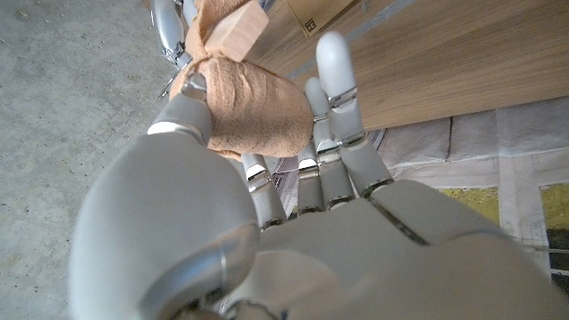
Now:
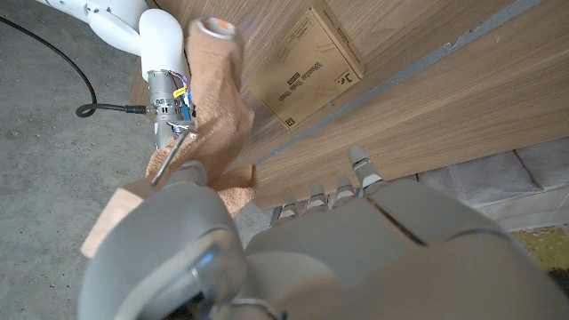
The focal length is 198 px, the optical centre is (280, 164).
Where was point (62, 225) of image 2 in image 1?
[77, 119]
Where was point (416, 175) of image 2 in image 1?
[451, 119]
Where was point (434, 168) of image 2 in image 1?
[477, 111]
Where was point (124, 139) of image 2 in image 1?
[134, 42]
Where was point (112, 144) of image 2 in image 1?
[123, 46]
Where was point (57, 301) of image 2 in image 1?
[77, 186]
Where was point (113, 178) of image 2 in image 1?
[124, 82]
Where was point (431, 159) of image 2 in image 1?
[477, 98]
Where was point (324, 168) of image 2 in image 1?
hidden
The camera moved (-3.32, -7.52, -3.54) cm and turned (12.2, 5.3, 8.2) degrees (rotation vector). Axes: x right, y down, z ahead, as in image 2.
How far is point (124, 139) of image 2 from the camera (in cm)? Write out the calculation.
Same point in image 1: (134, 42)
Lens distortion: small, but non-square pixels can throw off triangulation
Depth ≈ 73.8 cm
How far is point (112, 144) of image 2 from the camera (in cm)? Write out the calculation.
Same point in image 1: (123, 46)
Lens distortion: small, but non-square pixels can throw off triangulation
Depth ≈ 71.1 cm
